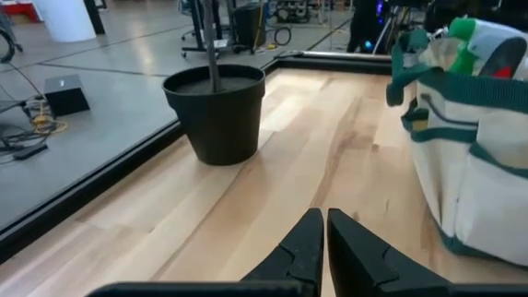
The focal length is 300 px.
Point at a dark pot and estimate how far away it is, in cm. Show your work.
Position in the image: (216, 112)
Edge pixels: (177, 114), (260, 114)
Span in pixels = 260 - 177 = 83 px
True span: about 9.4 cm
Distance = focal length * true span / span in pixels = 300 * 9.4 / 83 = 34.0 cm
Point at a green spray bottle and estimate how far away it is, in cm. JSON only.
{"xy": [478, 37], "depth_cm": 22.6}
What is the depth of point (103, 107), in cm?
288.6
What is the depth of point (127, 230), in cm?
28.5
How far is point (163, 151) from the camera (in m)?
0.408
